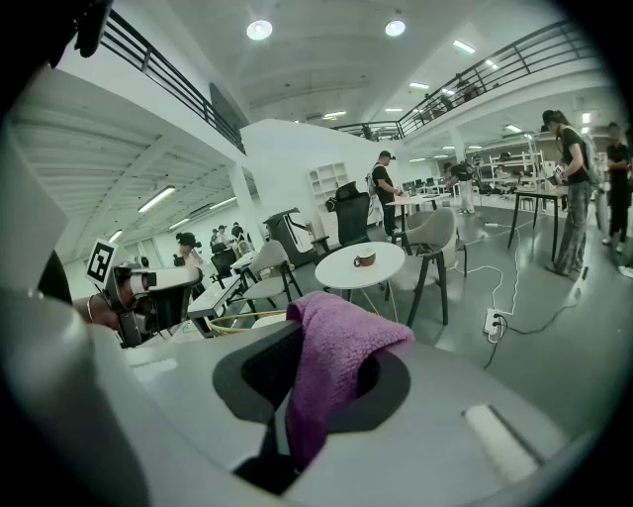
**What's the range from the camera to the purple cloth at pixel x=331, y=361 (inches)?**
Roughly 2.8 inches.

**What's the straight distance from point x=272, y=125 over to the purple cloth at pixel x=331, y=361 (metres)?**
Roughly 5.208 metres.

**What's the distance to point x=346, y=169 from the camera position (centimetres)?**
Roughly 397.6 centimetres.

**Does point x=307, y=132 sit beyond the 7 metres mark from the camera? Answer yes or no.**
No.

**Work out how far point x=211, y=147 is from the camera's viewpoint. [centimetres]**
Roughly 210.3 centimetres.

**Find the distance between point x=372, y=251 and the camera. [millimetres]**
Roughly 790 millimetres.

